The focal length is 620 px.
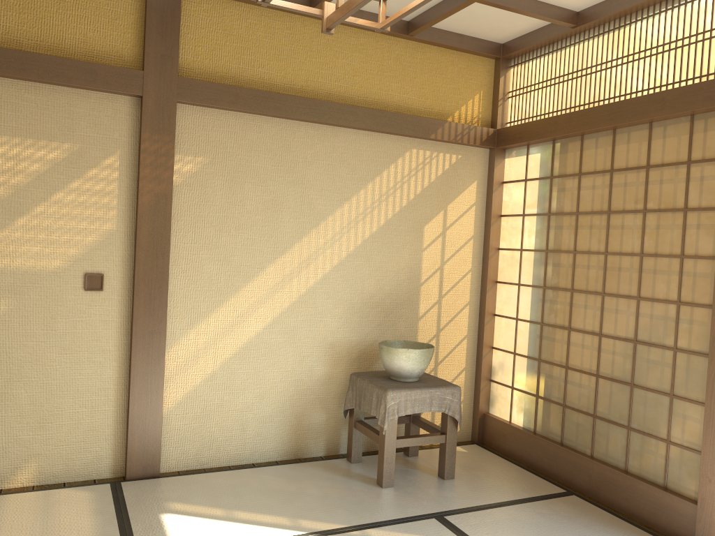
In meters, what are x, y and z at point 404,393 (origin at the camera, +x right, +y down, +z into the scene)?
(0.28, 0.75, 3.70)

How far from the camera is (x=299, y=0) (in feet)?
12.8

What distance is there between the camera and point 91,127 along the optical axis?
3.49 metres

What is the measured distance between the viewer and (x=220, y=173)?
3.82 meters

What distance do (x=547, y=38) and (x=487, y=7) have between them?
1.71 ft

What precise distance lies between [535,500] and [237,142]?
2.80 meters

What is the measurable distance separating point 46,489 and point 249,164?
2190mm

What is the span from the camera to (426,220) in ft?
14.7

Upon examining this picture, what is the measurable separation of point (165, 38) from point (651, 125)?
282cm

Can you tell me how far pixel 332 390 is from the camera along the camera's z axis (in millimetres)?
4224

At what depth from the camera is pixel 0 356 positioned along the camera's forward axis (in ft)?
11.0

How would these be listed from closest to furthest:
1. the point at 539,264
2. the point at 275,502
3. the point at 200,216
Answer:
1. the point at 275,502
2. the point at 200,216
3. the point at 539,264

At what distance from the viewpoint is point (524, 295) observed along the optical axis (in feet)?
14.4

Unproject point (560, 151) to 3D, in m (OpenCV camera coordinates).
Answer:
(1.36, -0.78, 4.14)

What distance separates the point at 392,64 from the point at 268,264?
164 cm

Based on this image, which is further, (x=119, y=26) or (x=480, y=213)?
(x=480, y=213)

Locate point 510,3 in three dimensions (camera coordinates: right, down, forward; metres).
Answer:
(0.91, -1.57, 3.69)

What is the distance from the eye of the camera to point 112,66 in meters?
3.45

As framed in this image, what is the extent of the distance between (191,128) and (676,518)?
3.46 metres

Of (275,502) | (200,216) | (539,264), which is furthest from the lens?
(539,264)

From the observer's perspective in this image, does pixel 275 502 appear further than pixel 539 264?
No

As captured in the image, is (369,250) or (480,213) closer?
(369,250)

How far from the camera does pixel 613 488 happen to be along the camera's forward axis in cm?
359
